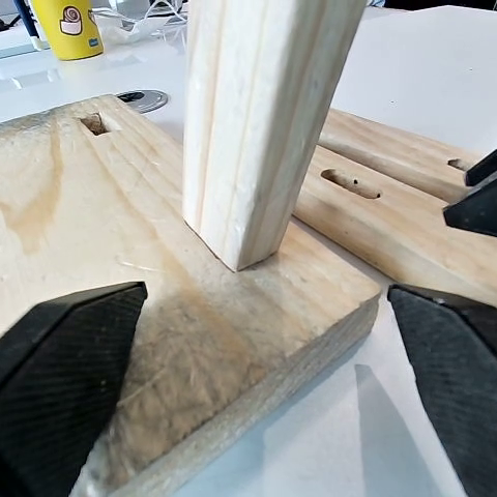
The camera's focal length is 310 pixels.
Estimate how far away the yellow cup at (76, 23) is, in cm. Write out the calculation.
True size ≈ 6.8 cm
Edges: (45, 32), (95, 19)
Size in the image = √((95 - 45)² + (32 - 19)²) = 52 px
Depth = focal length · true size / size in the image = 310 · 6.8 / 52 = 40.5 cm
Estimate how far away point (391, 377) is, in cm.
11.0
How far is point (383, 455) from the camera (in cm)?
9.4
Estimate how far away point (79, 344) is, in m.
0.06
